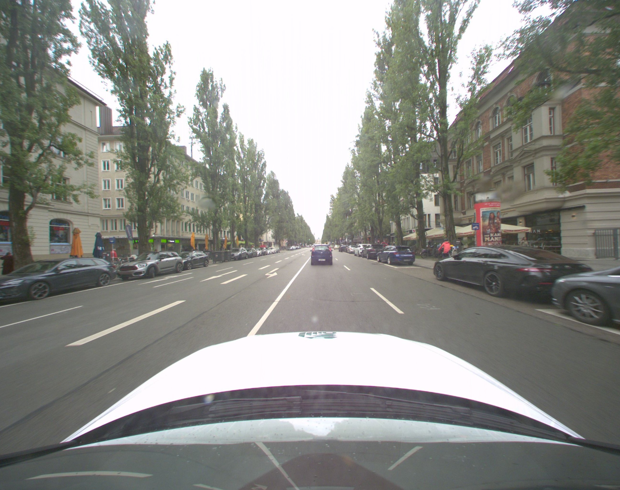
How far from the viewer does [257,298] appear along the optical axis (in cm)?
666

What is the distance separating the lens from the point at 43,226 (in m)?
18.6

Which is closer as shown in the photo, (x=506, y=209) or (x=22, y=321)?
(x=22, y=321)

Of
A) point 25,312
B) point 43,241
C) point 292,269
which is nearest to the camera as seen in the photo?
point 25,312

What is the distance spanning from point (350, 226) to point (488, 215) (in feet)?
131

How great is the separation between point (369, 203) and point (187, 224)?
3222 cm

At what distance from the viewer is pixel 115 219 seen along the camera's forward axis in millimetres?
33500

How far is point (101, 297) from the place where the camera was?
8048 mm

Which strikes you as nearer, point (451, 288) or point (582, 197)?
point (451, 288)

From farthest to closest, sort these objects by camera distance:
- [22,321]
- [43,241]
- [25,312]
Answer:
[43,241]
[25,312]
[22,321]

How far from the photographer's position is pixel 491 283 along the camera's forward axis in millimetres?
6903

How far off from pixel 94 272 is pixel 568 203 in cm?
2871

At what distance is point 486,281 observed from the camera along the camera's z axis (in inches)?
272

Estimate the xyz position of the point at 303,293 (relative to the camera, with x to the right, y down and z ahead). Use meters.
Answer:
(-0.32, 1.55, 7.26)

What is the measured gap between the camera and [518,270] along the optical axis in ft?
19.6

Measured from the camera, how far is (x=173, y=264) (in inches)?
617

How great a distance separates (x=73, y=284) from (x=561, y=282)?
16.0 metres

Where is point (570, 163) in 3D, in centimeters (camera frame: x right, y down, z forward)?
(777, -241, 704)

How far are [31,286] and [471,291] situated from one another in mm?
14925

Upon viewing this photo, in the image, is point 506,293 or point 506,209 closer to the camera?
point 506,293

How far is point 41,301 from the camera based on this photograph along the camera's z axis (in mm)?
8134

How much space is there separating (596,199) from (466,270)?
15.4 meters

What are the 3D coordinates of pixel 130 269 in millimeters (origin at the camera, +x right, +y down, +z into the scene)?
(-10457, 1448, 13185)
